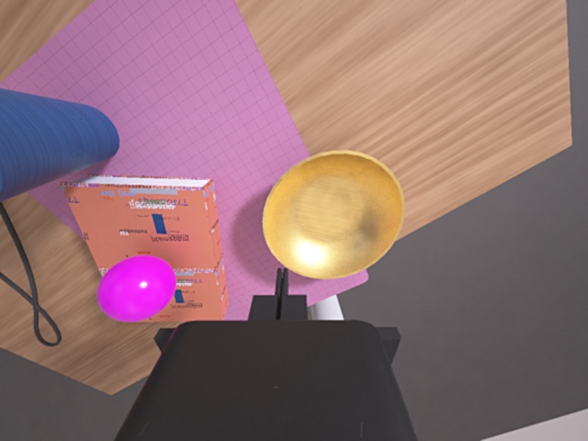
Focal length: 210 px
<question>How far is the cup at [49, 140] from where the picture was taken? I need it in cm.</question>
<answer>14.4 cm.</answer>
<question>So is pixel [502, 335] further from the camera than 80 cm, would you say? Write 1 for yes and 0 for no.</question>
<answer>1</answer>
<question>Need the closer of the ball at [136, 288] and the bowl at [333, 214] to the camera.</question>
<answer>The ball.</answer>
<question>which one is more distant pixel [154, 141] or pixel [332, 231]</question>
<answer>Pixel [332, 231].</answer>
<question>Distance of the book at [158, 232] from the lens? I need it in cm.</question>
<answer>23.0 cm.</answer>
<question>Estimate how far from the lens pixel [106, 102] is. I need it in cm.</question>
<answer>20.2 cm.</answer>
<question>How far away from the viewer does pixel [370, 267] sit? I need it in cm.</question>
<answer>132.4 cm.</answer>
